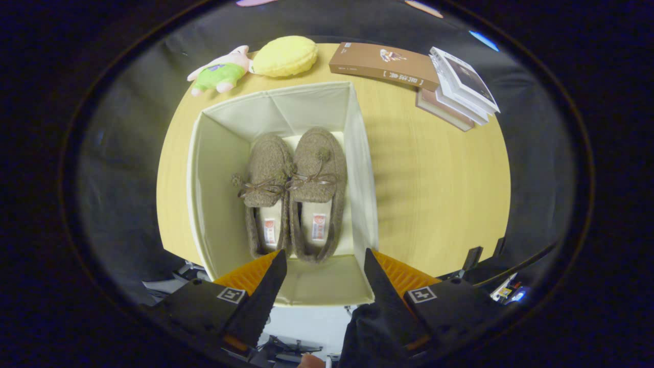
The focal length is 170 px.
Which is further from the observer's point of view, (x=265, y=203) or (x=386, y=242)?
(x=386, y=242)

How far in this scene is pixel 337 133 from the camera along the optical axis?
28.8 cm

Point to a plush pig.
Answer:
[221, 71]

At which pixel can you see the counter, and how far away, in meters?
(440, 204), 0.312 meters

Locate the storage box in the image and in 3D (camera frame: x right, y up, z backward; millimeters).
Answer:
(217, 168), at (-170, 37, -206)

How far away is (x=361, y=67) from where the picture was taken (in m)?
0.279

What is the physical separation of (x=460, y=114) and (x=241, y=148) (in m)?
0.506

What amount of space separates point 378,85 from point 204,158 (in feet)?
1.359

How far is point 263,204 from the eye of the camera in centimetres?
22.4

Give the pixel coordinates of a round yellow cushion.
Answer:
(285, 55)

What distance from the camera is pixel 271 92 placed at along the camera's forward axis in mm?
156

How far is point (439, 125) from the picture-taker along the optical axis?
32.2cm

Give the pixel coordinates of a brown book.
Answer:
(380, 64)

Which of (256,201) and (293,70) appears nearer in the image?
(256,201)

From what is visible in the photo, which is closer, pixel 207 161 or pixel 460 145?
pixel 207 161

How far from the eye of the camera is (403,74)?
0.264 m

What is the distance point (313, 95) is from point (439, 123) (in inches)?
13.15

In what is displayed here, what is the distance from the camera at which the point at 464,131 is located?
32.0 cm

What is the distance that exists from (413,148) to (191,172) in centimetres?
39.5

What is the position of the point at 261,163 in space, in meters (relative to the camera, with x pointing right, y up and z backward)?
(-0.107, 0.047, -0.238)

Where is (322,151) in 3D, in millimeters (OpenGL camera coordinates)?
(-13, 66, -239)

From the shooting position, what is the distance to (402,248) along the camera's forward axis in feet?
1.012
